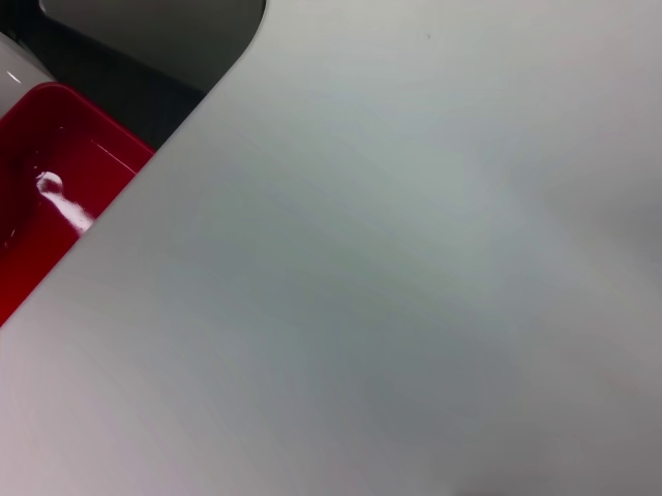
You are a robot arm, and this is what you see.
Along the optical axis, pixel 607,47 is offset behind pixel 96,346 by 5 centimeters.
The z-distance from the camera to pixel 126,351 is 18 centimeters.
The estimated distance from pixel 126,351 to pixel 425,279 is 9 centimeters.
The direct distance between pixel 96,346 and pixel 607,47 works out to 20 centimeters.
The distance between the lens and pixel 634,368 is 21 centimeters.
